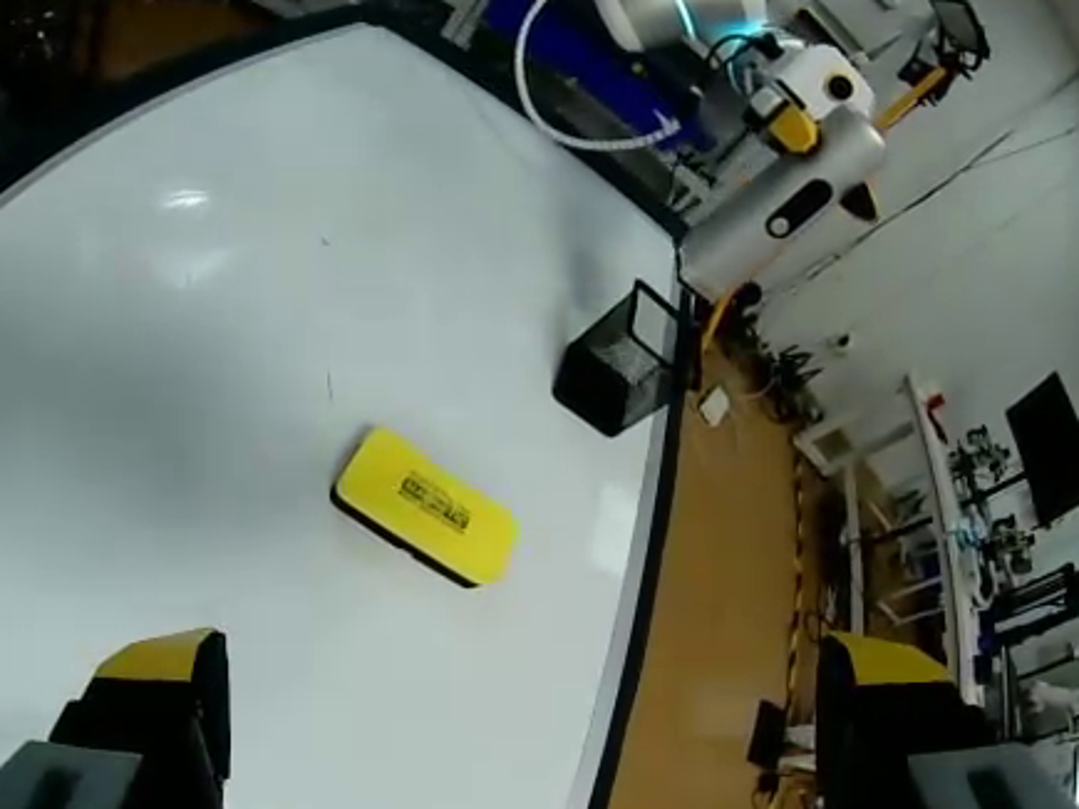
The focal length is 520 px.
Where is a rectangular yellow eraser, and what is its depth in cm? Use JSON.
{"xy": [393, 490], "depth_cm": 28.5}
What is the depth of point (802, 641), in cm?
181.3
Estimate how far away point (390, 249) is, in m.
0.40
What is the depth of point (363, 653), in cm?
25.6
